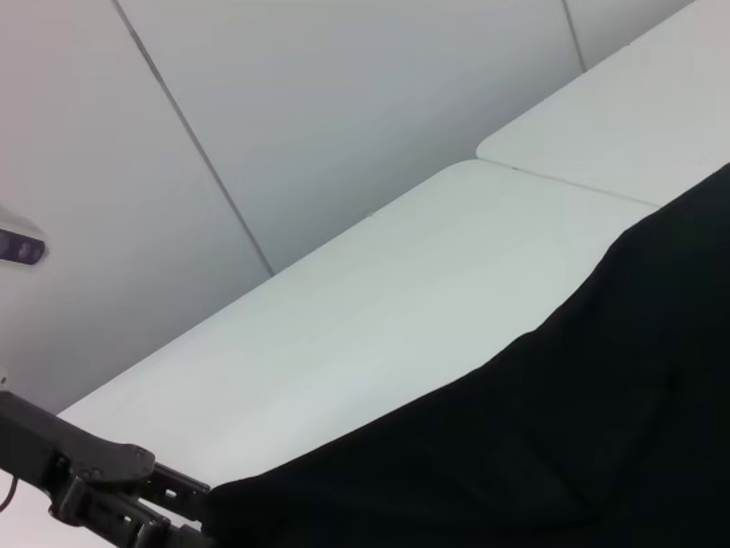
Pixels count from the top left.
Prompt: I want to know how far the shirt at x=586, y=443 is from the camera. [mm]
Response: 394 mm

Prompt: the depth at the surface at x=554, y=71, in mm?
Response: 840 mm

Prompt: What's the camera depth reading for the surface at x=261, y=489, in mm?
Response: 453 mm

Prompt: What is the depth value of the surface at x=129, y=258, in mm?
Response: 767 mm

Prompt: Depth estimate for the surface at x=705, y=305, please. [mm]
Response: 440 mm

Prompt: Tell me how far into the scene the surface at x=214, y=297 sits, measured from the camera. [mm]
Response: 802 mm

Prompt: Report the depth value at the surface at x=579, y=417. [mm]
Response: 410 mm

